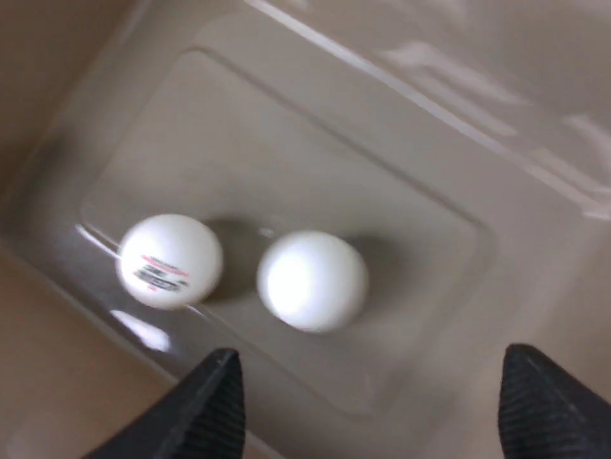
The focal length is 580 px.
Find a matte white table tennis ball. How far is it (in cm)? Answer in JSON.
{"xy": [169, 265], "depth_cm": 20.7}
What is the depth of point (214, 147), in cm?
25.1
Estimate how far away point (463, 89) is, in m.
0.231
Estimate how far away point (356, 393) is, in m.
0.231
